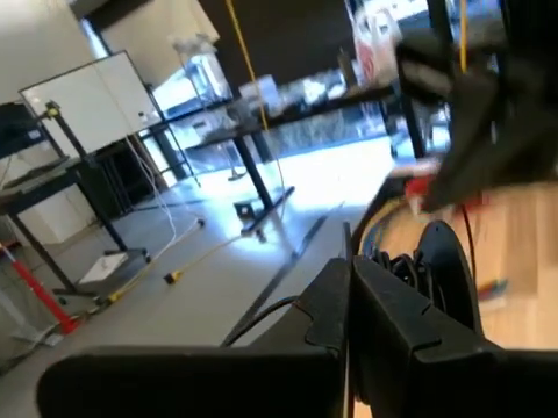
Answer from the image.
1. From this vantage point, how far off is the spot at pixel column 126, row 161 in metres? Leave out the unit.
4.64
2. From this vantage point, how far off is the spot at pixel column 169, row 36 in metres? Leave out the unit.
4.01
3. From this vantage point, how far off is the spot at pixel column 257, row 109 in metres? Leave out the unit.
2.69
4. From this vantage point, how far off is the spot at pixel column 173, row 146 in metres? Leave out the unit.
4.85
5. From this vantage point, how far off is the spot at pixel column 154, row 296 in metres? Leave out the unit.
2.75
